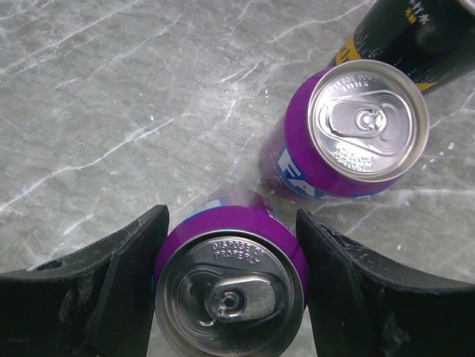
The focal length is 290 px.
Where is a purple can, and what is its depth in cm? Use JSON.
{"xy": [231, 271], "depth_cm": 9.8}
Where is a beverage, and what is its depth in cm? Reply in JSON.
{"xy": [424, 37], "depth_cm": 11.6}
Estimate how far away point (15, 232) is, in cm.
22.3
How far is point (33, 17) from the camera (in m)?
0.242
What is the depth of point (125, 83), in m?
0.239
